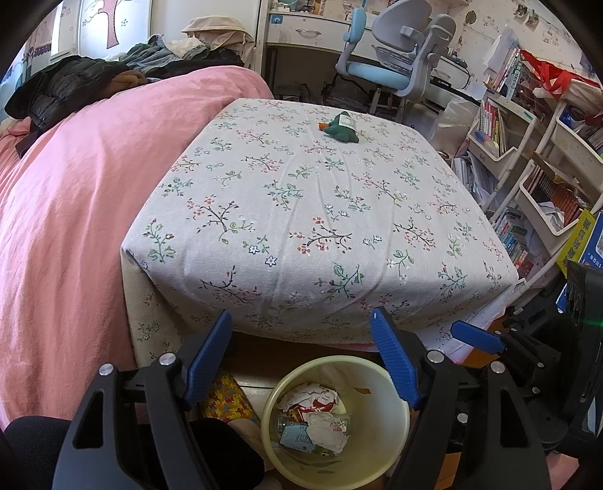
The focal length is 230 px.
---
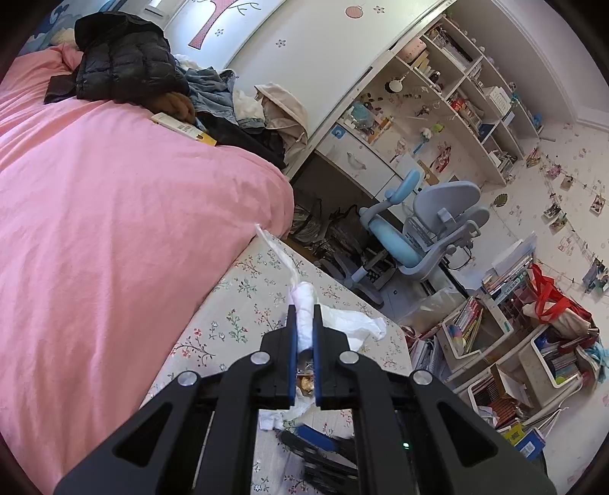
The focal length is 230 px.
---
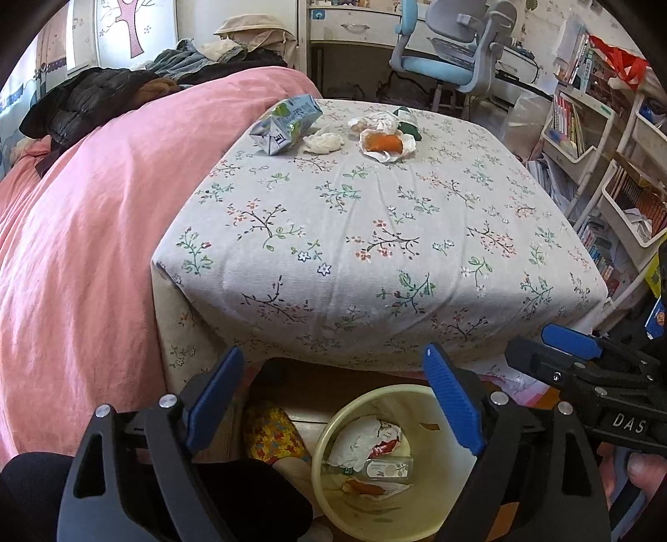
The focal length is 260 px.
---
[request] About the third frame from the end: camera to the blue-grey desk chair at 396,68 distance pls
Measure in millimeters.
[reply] The camera is 670 mm from the blue-grey desk chair at 396,68.
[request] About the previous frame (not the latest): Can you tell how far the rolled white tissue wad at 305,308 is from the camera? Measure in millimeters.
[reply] The rolled white tissue wad at 305,308 sits about 121 mm away.
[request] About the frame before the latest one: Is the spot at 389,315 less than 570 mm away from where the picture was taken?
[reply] Nope.
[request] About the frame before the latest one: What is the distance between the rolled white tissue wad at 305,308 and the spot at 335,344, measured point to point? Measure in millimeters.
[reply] Around 39 mm, point to point.
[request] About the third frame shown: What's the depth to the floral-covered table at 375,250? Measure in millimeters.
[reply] Estimated at 188 mm.
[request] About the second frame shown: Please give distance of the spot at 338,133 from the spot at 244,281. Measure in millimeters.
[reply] ~990 mm
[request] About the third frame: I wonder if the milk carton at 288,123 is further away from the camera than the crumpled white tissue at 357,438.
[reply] Nope.
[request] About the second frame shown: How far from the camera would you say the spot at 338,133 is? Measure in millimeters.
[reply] The spot at 338,133 sits about 1062 mm away.
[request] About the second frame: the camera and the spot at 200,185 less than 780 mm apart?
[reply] Yep.
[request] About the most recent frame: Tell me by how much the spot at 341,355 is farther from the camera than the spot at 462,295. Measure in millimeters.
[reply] Something like 86 mm.
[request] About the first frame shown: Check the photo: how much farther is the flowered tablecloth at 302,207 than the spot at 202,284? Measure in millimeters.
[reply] The flowered tablecloth at 302,207 is farther by 47 mm.
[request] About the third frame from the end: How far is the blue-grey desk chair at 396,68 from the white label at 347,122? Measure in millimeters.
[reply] Roughly 684 mm.
